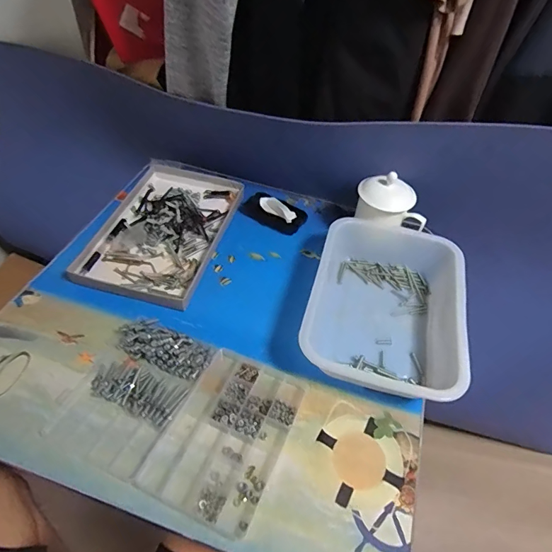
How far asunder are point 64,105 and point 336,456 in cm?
89.5

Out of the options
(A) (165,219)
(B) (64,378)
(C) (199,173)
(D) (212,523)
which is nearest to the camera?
(D) (212,523)

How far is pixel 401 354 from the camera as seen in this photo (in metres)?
0.57

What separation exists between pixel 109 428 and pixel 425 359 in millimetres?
420

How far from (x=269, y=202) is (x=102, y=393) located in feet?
1.33

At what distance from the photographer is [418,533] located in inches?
33.33

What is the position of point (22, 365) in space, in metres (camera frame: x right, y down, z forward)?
(-0.330, 0.117, 0.527)

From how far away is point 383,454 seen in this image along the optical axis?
0.48m

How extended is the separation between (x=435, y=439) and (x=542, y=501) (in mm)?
268

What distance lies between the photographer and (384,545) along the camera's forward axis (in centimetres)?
42.0

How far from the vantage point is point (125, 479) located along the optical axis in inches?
17.52

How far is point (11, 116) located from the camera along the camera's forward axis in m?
0.90

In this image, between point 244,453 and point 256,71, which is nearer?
point 244,453

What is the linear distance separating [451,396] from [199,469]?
300mm

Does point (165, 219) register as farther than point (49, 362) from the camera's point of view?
Yes

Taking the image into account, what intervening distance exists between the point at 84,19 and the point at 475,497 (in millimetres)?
1283

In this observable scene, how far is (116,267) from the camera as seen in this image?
24.79 inches

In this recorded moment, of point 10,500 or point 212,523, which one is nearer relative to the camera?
point 212,523

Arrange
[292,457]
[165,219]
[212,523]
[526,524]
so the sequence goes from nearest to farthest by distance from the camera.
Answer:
1. [212,523]
2. [292,457]
3. [165,219]
4. [526,524]

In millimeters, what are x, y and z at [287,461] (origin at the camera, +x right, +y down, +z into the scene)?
(13, 211, 461)

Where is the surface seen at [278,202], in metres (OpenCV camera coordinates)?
(0.004, -0.129, 0.712)

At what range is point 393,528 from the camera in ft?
1.42

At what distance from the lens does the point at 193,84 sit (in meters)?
0.66
